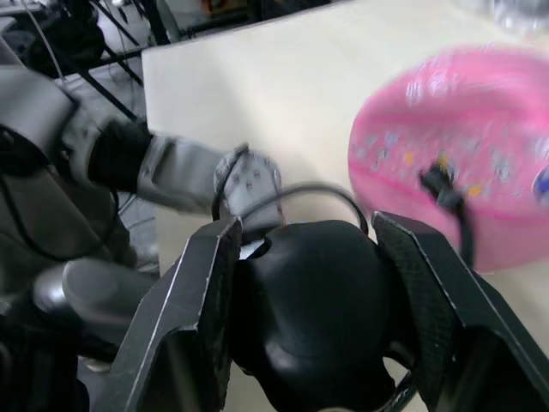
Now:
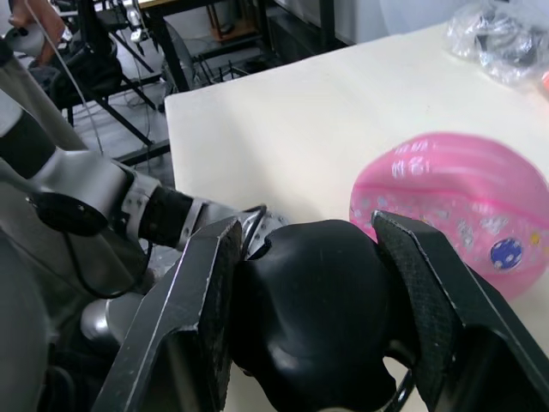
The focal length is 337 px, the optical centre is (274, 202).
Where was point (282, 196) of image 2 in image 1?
[270, 151]
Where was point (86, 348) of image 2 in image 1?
[37, 320]
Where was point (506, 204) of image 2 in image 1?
out of view
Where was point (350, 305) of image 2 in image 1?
on the gripper
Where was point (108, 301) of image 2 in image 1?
[66, 268]
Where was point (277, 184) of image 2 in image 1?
[264, 139]
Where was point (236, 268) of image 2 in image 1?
on the gripper
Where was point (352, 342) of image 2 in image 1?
on the gripper
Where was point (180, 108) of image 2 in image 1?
[159, 61]
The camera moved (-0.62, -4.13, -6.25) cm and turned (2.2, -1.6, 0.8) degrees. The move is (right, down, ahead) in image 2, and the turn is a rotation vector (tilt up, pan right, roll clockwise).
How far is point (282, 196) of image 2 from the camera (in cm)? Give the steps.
In image 1: (270, 151)
Lens distortion: small
Without the rotation = (270, 151) rotated by (-2.2, 1.6, -0.8) degrees = (279, 164)
Parallax in y = 164 - 196 = -32 px
Pixels from centre = 164 - 202 = -38 px
Depth = (focal length * move down - pixels from centre * move ahead) / parallax = (337 * (-4.13) - (-38) * (-6.25)) / (-32) = (-1391.81 - 237.5) / (-32) = -1629.31 / (-32) = 50.9 cm
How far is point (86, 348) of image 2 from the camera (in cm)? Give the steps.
In image 1: (37, 320)
Lens distortion: small
Without the rotation = (37, 320) rotated by (-2.2, 1.6, -0.8) degrees = (49, 336)
Parallax in x = 49 - 86 = -37 px
Pixels from centre = 49 - 274 = -225 px
Depth = (focal length * move right - pixels from centre * move ahead) / parallax = (337 * (-0.62) - (-225) * (-6.25)) / (-37) = (-208.94 - 1406.25) / (-37) = -1615.19 / (-37) = 43.7 cm
